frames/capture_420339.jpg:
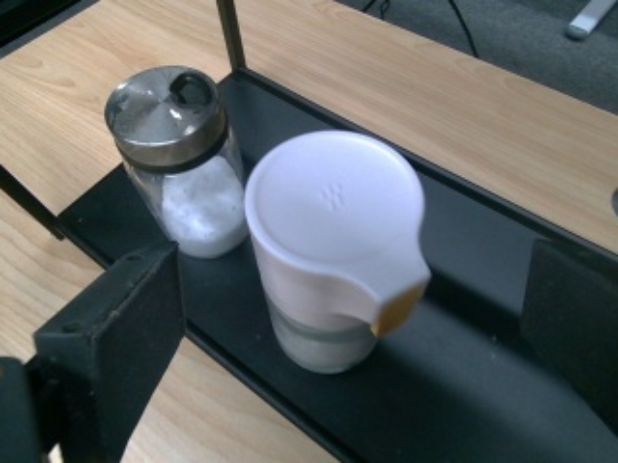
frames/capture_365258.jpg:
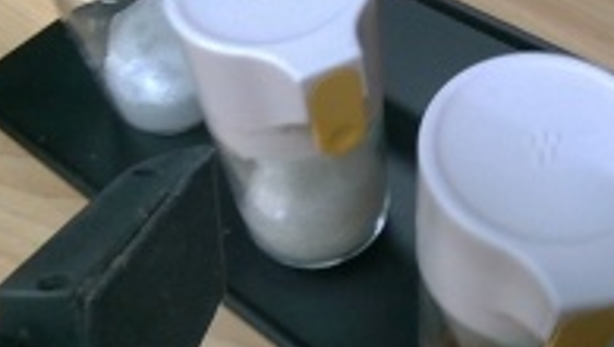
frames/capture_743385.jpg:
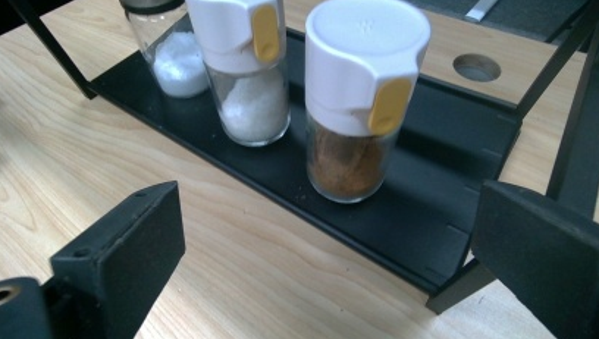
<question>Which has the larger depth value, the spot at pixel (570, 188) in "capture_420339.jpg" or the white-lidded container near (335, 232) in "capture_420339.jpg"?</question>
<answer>the spot at pixel (570, 188) in "capture_420339.jpg"</answer>
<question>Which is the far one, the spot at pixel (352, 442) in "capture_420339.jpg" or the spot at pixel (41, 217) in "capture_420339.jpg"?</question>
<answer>the spot at pixel (41, 217) in "capture_420339.jpg"</answer>
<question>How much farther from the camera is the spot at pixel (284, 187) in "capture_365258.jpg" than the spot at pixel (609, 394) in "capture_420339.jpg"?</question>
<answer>6.2 inches</answer>
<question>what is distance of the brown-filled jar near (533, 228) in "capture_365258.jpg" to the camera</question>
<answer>around 5.6 inches</answer>
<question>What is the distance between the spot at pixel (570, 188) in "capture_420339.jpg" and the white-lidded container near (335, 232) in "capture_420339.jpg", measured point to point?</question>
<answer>around 10.4 inches</answer>
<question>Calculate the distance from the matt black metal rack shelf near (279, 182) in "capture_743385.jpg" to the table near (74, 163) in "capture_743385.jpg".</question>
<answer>around 7.8 inches</answer>
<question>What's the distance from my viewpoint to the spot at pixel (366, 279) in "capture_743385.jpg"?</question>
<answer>around 8.8 inches</answer>
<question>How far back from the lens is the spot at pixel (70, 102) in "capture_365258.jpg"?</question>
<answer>around 14.1 inches</answer>
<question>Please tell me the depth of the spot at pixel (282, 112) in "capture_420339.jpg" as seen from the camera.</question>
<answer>around 13.5 inches</answer>
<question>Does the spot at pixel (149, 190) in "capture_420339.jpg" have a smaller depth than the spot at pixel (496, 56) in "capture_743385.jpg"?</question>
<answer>yes</answer>
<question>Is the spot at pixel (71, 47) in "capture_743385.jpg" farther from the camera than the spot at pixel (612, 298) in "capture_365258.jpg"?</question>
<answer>yes</answer>
